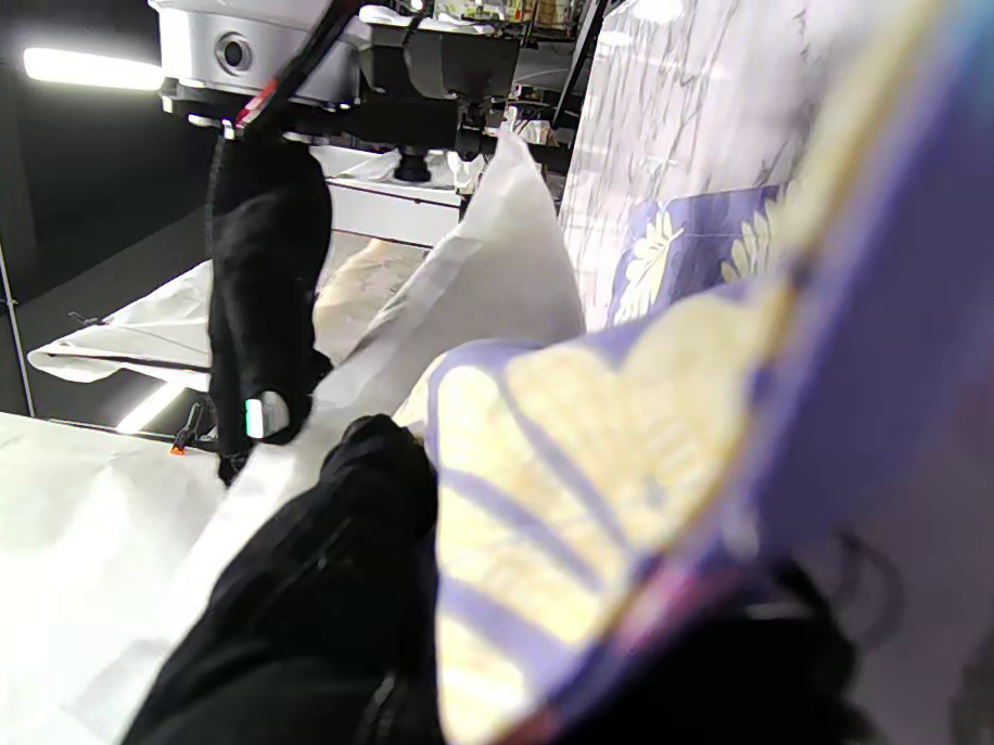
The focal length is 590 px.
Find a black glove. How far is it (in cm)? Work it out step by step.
Position in the image: (270, 193)
Edges: (268, 140), (268, 441)
Size in the image = 441 - 140 = 301 px
Real size ≈ 12.0 cm
Depth = focal length · real size / size in the image = 590 · 12.0 / 301 = 23.5 cm
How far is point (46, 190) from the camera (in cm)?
319.3
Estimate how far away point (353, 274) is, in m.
2.205
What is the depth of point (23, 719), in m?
0.684
